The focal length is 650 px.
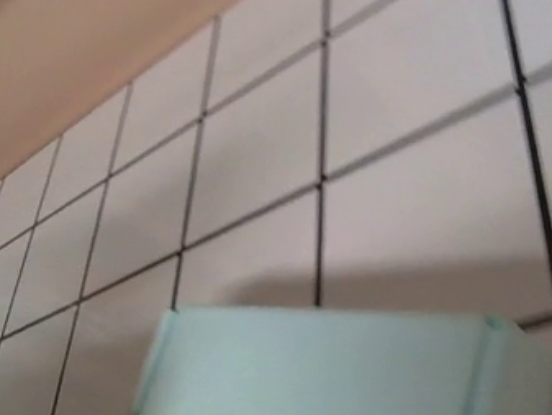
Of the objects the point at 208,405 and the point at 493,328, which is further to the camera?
the point at 208,405

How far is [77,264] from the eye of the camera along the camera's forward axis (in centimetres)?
44.9

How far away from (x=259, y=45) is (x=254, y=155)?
91 millimetres

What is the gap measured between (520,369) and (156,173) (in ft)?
1.012

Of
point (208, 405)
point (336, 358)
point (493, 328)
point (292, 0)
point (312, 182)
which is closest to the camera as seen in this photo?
point (493, 328)

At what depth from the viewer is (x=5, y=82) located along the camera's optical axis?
23.74 inches

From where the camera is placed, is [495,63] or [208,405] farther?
[495,63]

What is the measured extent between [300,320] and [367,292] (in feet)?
0.167

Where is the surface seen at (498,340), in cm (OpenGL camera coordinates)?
(5.7, -3.4, -16.0)

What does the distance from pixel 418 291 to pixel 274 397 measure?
7.1 centimetres

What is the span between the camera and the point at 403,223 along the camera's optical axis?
0.258 m

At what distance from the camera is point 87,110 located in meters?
0.579

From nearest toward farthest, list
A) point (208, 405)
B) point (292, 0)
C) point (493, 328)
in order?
point (493, 328) < point (208, 405) < point (292, 0)

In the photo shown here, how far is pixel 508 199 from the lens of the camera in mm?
229

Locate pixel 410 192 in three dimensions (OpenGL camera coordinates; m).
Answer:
(0.055, 0.006, -0.265)

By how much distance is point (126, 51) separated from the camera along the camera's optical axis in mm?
557

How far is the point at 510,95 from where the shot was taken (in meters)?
0.252

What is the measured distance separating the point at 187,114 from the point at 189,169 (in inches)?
2.14

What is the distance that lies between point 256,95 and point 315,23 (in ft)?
0.174

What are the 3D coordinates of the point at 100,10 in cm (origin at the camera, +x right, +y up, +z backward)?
(-13.4, 15.0, -53.1)

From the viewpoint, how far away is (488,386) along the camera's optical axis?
155 mm

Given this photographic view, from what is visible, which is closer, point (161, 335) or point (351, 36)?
point (161, 335)

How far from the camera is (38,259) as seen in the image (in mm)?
501
